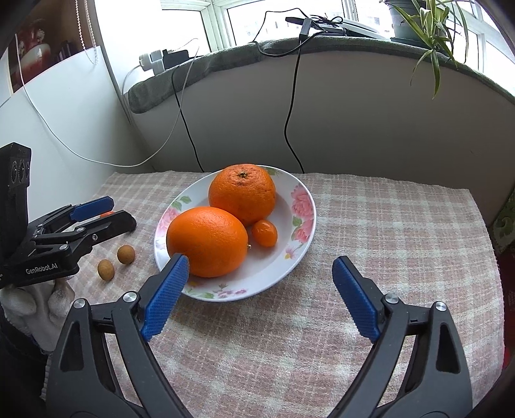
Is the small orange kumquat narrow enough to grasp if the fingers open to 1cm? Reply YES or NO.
NO

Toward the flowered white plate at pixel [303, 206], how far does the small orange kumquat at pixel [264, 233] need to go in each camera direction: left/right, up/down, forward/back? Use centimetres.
3.9cm to the right, 2.6cm up, 1.0cm forward

